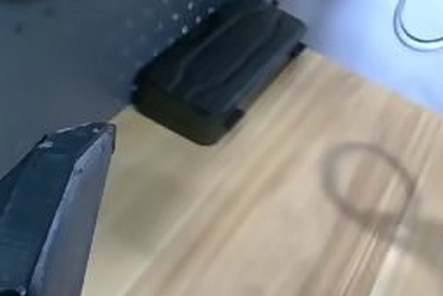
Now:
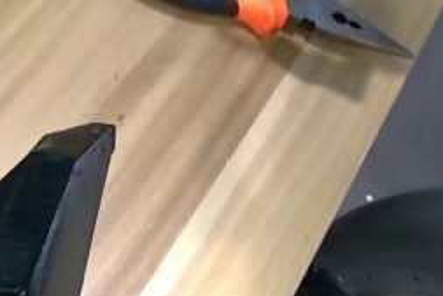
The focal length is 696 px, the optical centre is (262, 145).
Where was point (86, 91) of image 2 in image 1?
out of view
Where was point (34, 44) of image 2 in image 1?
out of view
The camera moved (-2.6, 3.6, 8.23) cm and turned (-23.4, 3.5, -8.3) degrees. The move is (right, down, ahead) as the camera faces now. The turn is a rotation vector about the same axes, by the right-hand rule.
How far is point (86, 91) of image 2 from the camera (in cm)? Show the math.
Match in image 1: out of view, so can't triangulate
Depth by eye ≈ 28.4 cm
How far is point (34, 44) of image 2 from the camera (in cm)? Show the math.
Match in image 1: out of view, so can't triangulate
Depth by eye ≈ 28.7 cm
